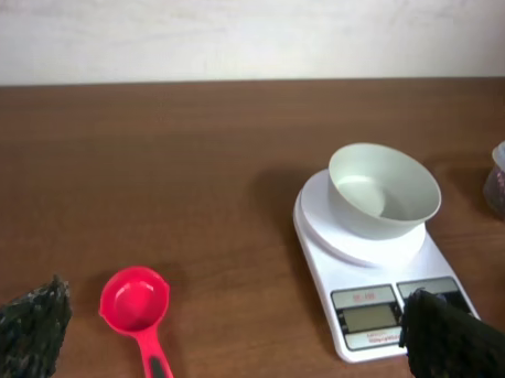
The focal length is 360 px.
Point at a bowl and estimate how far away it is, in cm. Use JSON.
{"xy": [385, 190], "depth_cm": 43.1}
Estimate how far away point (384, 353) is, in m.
0.32
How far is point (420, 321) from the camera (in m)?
0.09
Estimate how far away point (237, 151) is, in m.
0.53
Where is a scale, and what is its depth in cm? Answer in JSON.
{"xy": [369, 272], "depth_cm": 36.9}
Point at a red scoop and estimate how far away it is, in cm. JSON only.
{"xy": [137, 290], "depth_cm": 33.6}
